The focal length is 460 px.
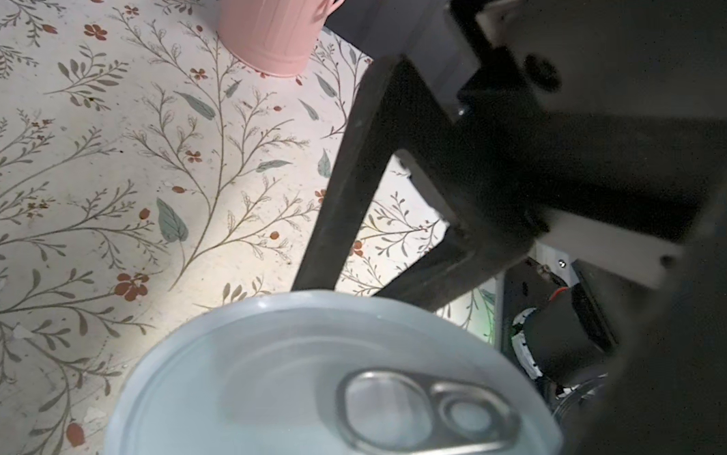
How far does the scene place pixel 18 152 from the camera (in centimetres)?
26.1

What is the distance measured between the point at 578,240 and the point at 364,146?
0.06 metres

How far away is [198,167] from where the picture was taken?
1.065ft

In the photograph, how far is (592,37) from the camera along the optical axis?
73 millimetres

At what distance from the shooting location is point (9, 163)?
0.26 m

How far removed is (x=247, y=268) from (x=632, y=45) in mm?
261

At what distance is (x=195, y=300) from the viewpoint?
0.27 m

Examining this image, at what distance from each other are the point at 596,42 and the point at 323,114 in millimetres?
373

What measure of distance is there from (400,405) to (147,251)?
0.23m

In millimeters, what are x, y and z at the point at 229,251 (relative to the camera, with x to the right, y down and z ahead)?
(-90, 16, 299)

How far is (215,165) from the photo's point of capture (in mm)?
334

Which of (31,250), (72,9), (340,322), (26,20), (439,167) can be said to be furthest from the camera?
(72,9)

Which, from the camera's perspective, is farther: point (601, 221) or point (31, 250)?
point (31, 250)

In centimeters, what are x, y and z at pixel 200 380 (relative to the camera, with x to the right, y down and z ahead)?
(-3.0, 2.6, 8.0)

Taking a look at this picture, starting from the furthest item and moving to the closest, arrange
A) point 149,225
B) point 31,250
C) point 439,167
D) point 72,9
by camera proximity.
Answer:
point 72,9
point 149,225
point 31,250
point 439,167

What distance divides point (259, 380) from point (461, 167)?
0.247 ft

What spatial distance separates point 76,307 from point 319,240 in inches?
7.38

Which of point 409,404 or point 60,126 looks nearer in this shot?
point 409,404

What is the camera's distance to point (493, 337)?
0.38m

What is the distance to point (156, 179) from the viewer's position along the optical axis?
11.84 inches

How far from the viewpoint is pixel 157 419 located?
0.236ft

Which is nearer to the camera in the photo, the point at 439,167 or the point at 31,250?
the point at 439,167

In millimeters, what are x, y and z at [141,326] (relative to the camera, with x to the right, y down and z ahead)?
(-124, 52, 243)
